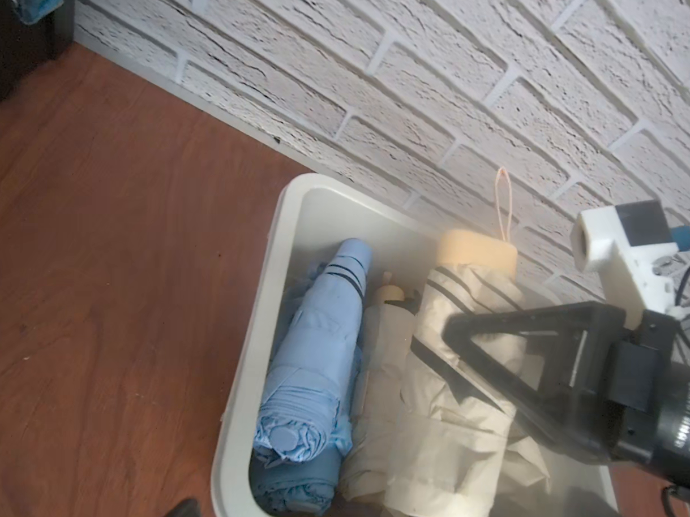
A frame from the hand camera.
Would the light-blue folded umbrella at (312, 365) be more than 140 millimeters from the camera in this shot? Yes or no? Yes
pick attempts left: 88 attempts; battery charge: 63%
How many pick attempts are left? There are 88 pick attempts left.
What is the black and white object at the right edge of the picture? It is a robotic gripper.
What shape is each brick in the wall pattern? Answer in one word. Rectangular
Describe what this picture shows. A gripper reaches over a pale plastic bin holding folded blue and cream umbrellas, set on a reddish-brown wood surface beside a white brick-patterned wall.
